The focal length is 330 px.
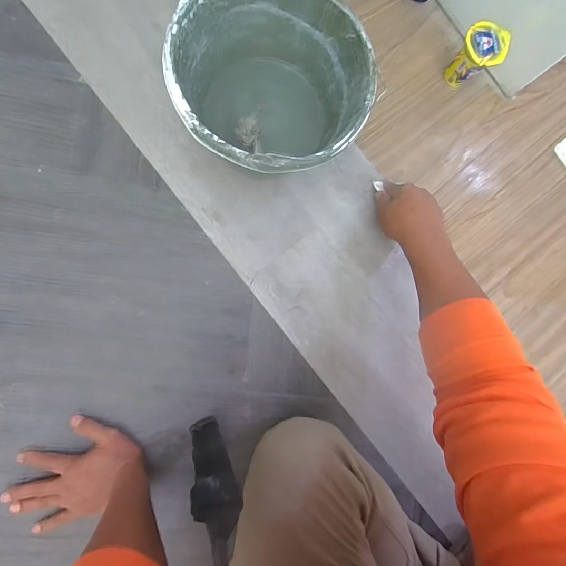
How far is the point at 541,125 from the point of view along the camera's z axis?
25.15 inches

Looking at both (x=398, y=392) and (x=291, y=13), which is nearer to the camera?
(x=291, y=13)

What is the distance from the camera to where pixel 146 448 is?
496 mm

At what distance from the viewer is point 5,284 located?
0.482 m

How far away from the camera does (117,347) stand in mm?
497

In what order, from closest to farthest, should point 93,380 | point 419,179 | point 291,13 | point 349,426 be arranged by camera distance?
point 291,13 < point 93,380 < point 349,426 < point 419,179

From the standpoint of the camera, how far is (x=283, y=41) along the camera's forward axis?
47.3cm

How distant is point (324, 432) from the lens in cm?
43.3

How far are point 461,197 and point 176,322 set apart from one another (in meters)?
0.546

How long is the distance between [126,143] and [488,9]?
2.150 ft

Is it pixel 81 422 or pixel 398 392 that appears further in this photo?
pixel 398 392

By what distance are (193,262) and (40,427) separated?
1.033 ft

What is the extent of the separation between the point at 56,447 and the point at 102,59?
58.1 centimetres

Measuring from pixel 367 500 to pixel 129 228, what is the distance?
0.496 m

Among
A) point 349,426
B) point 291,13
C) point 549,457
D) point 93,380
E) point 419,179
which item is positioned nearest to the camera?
point 549,457

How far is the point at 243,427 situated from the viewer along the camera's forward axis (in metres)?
0.516

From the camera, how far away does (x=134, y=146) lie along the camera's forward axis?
0.526 metres

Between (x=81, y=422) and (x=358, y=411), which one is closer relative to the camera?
(x=81, y=422)

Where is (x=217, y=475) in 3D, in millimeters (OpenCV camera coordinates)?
(-64, 187, 326)

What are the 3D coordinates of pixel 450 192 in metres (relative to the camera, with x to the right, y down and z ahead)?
(0.305, -0.165, 0.610)

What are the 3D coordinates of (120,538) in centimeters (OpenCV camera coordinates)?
(-16.9, 26.6, 34.9)

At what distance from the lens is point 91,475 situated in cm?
45.5

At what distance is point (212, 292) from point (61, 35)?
0.458 metres
